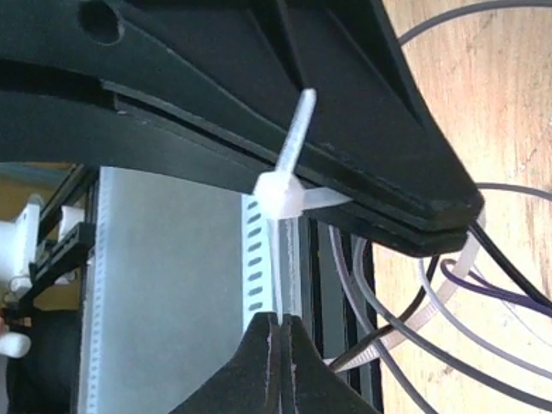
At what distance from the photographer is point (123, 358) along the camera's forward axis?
1.972ft

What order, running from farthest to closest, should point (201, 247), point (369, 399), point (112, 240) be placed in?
point (112, 240) > point (201, 247) > point (369, 399)

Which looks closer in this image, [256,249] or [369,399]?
[369,399]

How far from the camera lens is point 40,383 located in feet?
3.289

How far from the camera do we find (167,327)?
1.700ft

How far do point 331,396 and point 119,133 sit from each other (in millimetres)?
78

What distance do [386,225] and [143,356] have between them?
0.500 metres

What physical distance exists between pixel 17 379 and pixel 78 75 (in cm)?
102.9

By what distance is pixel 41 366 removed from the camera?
3.284 feet

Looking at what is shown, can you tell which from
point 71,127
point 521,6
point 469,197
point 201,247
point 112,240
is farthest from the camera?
point 112,240

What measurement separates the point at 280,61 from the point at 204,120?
0.022 m

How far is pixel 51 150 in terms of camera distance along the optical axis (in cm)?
13.9

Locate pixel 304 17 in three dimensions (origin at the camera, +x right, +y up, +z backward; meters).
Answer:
(0.007, 0.046, -0.141)

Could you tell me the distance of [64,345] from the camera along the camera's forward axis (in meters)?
0.978

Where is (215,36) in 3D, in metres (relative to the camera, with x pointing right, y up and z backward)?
(-0.013, 0.038, -0.128)

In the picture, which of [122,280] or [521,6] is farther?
[122,280]

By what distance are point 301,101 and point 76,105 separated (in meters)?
0.053

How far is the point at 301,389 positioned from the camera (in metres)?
0.089

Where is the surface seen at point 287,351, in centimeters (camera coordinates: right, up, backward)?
(0.2, -2.9, -11.1)

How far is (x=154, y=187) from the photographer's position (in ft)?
2.022

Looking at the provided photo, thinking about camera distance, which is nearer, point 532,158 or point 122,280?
point 532,158

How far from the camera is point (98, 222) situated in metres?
0.775

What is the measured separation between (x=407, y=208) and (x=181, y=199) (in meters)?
0.460
